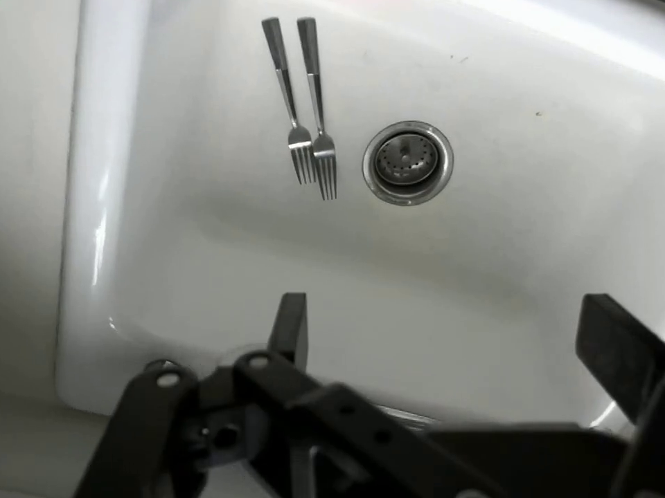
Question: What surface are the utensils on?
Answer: The bottom of a white sink.

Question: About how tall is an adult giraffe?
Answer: An adult giraffe is about 4.5 to 5.5 metres tall.

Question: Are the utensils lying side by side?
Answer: Yes, they are lying next to each other.

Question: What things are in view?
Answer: Two forks, a sink with a metal drain strainer, and parts of a black gripper are in view.

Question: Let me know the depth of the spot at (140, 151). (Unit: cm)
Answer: It's roughly 46.6 cm from the lens.

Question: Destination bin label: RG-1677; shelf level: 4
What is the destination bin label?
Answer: The destination bin label is RG-1677.

